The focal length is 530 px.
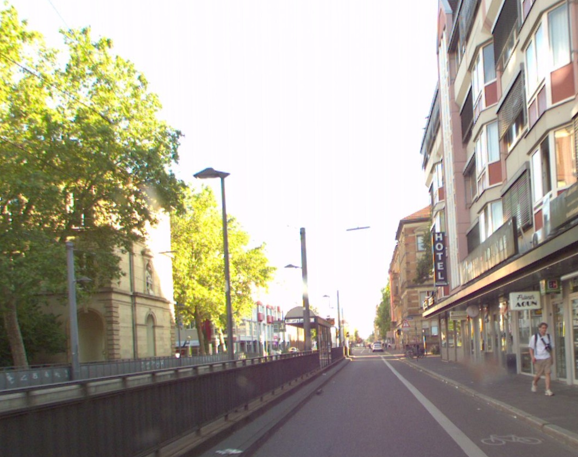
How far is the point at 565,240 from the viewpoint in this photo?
34.0ft

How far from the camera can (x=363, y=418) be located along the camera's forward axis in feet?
33.5

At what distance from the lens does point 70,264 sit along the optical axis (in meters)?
24.8

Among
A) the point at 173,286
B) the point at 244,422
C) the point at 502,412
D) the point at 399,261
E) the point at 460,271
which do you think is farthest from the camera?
the point at 399,261

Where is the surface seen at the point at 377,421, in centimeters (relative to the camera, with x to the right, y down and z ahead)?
(167, 359, 944)

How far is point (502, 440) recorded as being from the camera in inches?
280

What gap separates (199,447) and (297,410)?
570 cm

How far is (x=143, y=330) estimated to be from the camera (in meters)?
45.2

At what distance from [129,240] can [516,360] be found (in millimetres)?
29124

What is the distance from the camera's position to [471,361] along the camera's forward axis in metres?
25.9

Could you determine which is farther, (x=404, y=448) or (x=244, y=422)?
(x=244, y=422)

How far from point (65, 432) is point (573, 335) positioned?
41.5 ft

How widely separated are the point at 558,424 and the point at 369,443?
318 cm

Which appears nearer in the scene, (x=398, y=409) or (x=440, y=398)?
(x=398, y=409)

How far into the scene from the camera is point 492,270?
1656 centimetres

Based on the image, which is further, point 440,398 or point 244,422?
point 440,398

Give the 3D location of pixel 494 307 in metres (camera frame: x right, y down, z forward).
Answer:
(8.72, 3.19, 21.31)

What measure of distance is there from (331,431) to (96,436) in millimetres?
5084

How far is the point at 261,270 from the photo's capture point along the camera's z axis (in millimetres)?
60935

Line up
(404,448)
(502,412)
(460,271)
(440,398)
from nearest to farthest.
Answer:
(404,448) → (502,412) → (440,398) → (460,271)

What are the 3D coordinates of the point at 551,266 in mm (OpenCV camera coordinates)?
(6301, 836, 12055)

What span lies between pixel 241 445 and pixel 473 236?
1949cm

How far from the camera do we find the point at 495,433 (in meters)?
7.75
